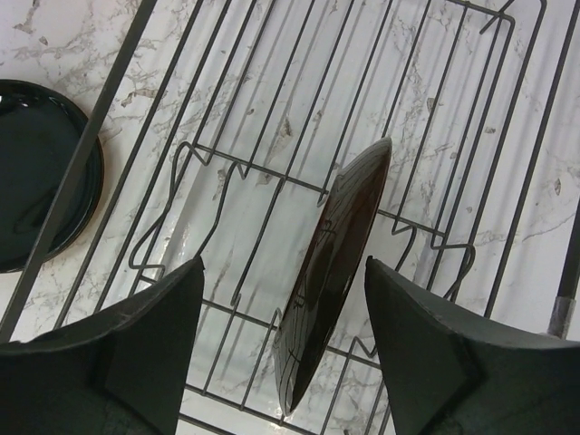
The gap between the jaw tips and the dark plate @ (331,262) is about 0.8 inches.
